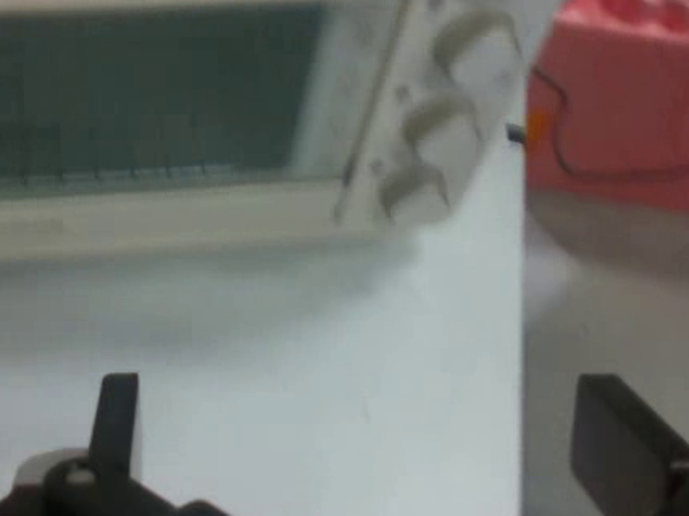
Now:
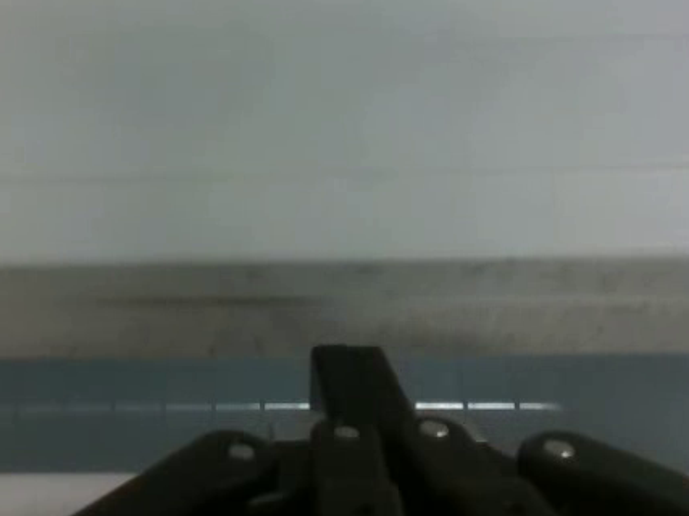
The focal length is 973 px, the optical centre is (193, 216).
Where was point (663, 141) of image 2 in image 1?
out of view
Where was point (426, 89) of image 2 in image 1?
out of view
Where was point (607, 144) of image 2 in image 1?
out of view
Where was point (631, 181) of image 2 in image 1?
out of view
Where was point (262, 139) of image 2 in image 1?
out of view
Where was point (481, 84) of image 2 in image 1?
out of view
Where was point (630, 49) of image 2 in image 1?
out of view
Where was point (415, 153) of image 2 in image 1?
out of view
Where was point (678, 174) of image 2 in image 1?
out of view
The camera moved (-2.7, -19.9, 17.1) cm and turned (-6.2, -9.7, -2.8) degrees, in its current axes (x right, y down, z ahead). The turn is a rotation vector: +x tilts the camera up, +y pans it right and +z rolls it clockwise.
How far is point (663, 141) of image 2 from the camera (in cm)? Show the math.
Same point in image 1: out of view, so can't triangulate
Depth by eye ≈ 22.1 cm
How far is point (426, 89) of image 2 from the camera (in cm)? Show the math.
Same point in image 1: out of view, so can't triangulate
Depth by eye ≈ 23.1 cm
